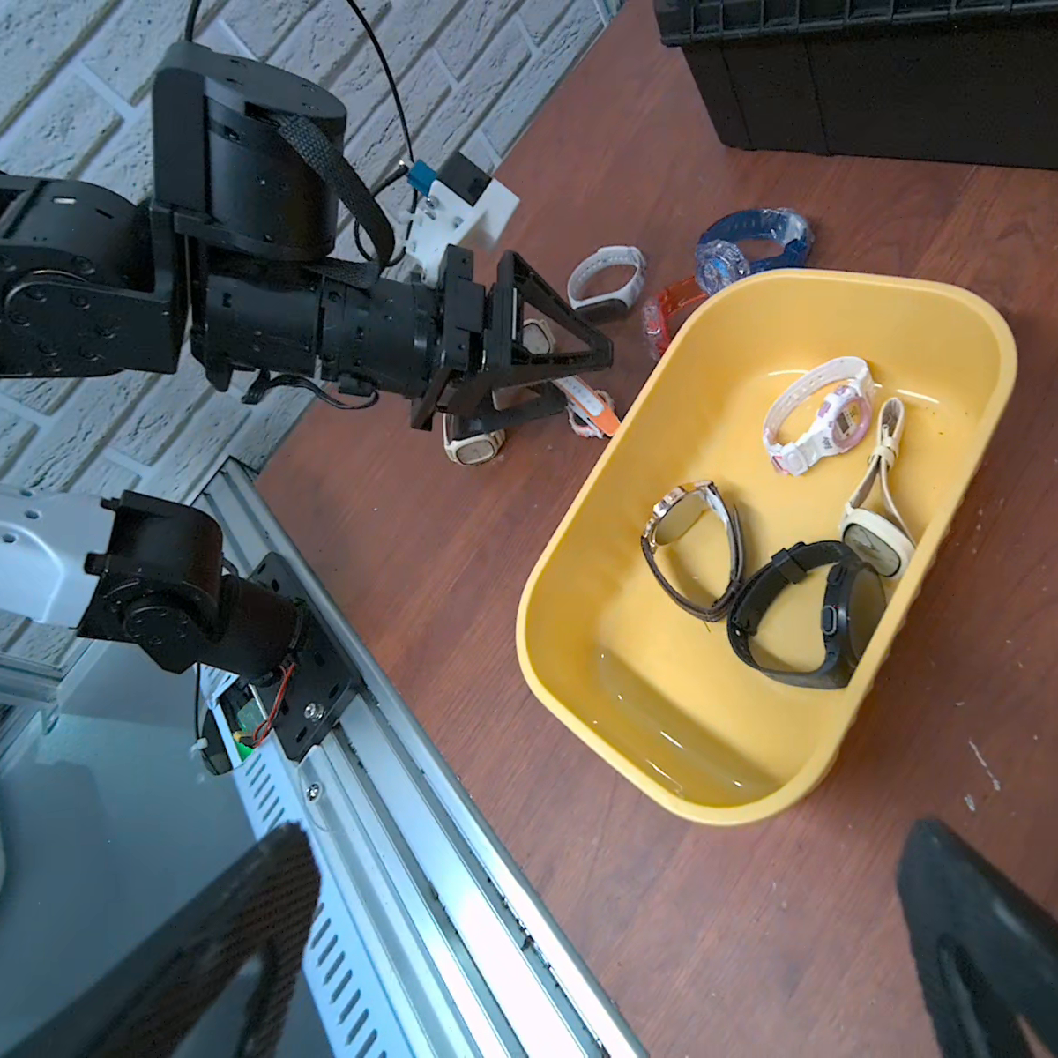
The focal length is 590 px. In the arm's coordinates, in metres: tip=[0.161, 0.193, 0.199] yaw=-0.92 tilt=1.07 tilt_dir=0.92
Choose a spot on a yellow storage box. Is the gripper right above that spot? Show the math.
Yellow storage box: at (724, 740)
Where the gripper would land: (827, 887)
Error right in the image ~ -0.038 m
Error up in the image ~ 0.058 m
Image right, in the arm's axes = (cos(yaw), sin(yaw)) = (cos(-0.92), sin(-0.92)) = (0.606, -0.796)
Image up, in the arm's axes = (-sin(yaw), cos(yaw)) = (0.796, 0.606)
Move = error right * image right + error up * image up = -0.038 * (0.606, -0.796) + 0.058 * (0.796, 0.606) = (0.023, 0.065) m
Goal = tip + move = (0.161, 0.193) + (0.023, 0.065) = (0.184, 0.258) m
Distance to move = sqrt(0.023**2 + 0.065**2) = 0.069 m
Lined up (within 0.02 m)? 0.069 >= 0.02, so no
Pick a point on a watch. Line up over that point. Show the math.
Watch: at (853, 600)
Where the gripper would land: (827, 887)
Error right in the image ~ 0.034 m
Error up in the image ~ 0.096 m
Image right, in the arm's axes = (cos(yaw), sin(yaw)) = (cos(-0.92), sin(-0.92)) = (0.606, -0.796)
Image up, in the arm's axes = (-sin(yaw), cos(yaw)) = (0.796, 0.606)
Move = error right * image right + error up * image up = 0.034 * (0.606, -0.796) + 0.096 * (0.796, 0.606) = (0.097, 0.031) m
Goal = tip + move = (0.161, 0.193) + (0.097, 0.031) = (0.258, 0.224) m
Distance to move = sqrt(0.097**2 + 0.031**2) = 0.102 m
Already lined up (within 0.02 m)? 0.102 >= 0.02, so no
